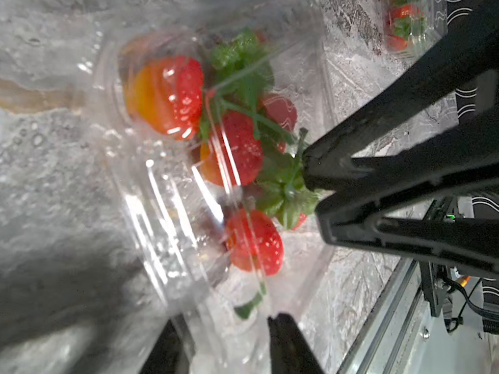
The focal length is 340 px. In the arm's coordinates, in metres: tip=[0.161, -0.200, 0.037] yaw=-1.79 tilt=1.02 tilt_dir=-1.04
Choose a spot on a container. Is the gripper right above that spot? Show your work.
Container: at (153, 196)
Going straight down, the gripper lands at: (164, 316)
Offset right in the picture ~ -0.007 m
Offset up in the picture ~ 0.037 m
Picture right, in the arm's axes = (cos(yaw), sin(yaw)) = (cos(-1.79), sin(-1.79)) = (-0.217, -0.976)
Picture up, in the arm's axes = (-sin(yaw), cos(yaw)) = (0.976, -0.217)
Move = offset right * picture right + offset up * picture up = -0.007 * (-0.217, -0.976) + 0.037 * (0.976, -0.217) = (0.038, -0.001) m
Goal = tip + move = (0.161, -0.200) + (0.038, -0.001) = (0.199, -0.201) m
Length of the move = sqrt(0.038**2 + (-0.001)**2) = 0.038 m
Lined up (within 0.02 m)? 0.038 >= 0.02, so no
